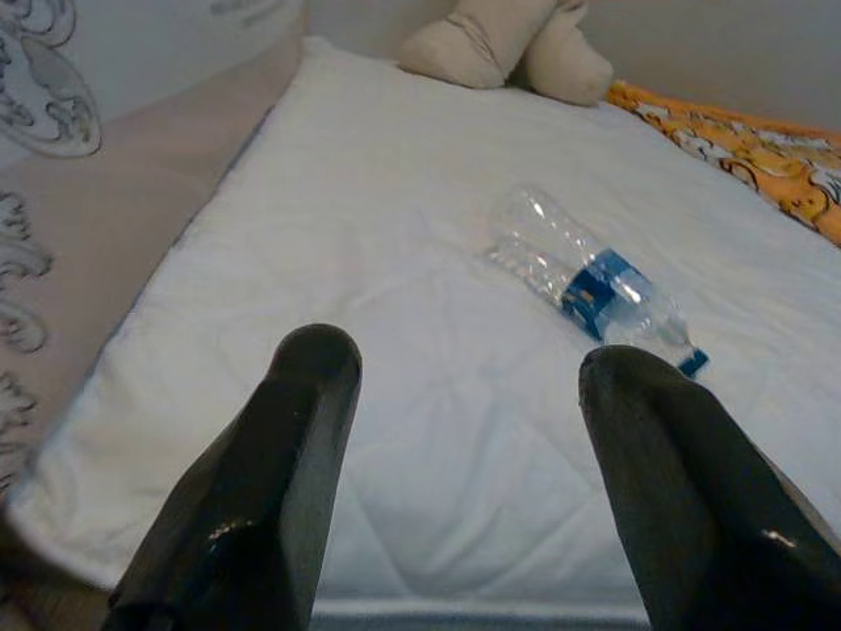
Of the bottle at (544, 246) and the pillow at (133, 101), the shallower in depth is the pillow.
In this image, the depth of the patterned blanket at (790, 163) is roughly 40 in.
